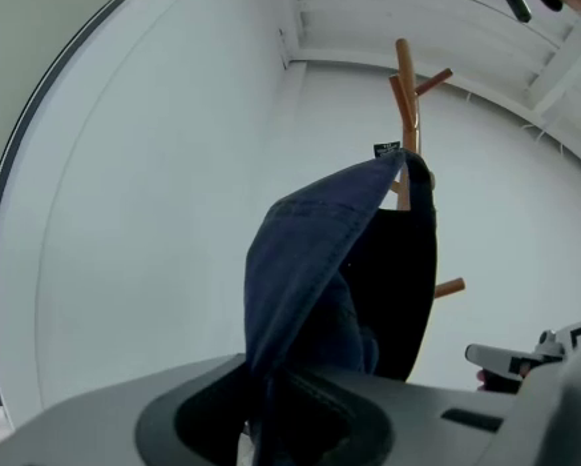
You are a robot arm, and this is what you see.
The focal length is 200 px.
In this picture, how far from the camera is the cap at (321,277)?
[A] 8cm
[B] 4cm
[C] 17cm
[A]

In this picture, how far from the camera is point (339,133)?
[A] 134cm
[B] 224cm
[A]

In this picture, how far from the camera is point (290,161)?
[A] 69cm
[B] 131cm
[B]

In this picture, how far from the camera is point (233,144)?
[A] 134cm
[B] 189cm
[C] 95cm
[C]

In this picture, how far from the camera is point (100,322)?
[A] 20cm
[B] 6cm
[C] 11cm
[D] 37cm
[D]

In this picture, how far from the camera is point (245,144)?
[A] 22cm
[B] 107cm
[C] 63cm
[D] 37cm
[B]

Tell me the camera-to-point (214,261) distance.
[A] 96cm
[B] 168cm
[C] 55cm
[A]

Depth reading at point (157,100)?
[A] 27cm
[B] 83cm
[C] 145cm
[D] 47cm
[D]

